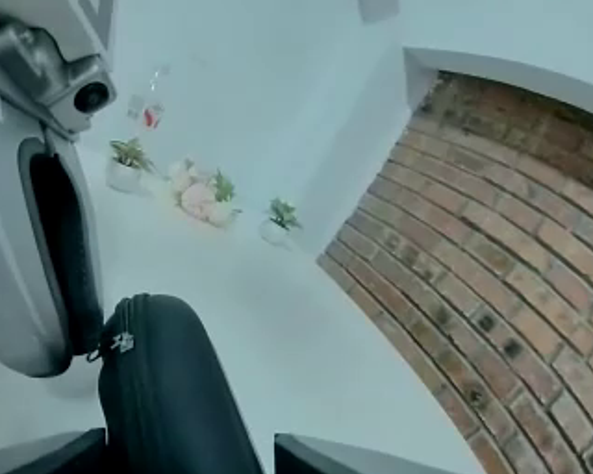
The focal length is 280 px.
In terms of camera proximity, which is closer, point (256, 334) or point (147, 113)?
point (256, 334)

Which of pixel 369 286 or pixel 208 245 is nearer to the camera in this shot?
pixel 208 245

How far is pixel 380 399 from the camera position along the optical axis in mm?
324

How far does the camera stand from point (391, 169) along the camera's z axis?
0.914 meters

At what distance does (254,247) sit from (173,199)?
0.591 ft

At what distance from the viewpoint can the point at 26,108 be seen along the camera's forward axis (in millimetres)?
73

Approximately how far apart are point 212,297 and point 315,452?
0.226 meters

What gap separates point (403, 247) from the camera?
80.4 cm

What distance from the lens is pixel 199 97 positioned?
27.17 inches

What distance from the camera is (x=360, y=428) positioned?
248mm

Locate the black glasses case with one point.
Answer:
(188,467)

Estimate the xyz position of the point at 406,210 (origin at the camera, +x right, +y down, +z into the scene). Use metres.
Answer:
(0.309, -0.079, 0.836)

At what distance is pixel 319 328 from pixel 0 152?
0.388 meters

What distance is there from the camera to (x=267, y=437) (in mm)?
169

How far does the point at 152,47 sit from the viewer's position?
599 millimetres

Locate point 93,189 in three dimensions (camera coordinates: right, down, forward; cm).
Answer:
(-28.1, -8.3, 33.6)

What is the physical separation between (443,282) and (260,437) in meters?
0.656
